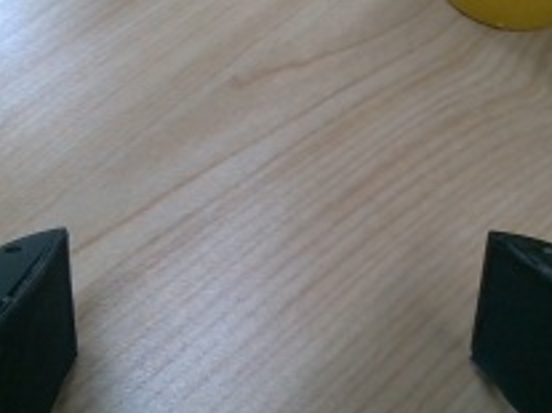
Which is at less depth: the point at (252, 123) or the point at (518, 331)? The point at (518, 331)
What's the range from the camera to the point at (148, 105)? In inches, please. 5.2 inches
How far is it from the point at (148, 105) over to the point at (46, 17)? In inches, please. 1.6 inches
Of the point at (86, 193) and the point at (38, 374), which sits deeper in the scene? The point at (86, 193)
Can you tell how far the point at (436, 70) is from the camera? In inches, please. 5.6 inches
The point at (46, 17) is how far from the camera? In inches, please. 5.7 inches
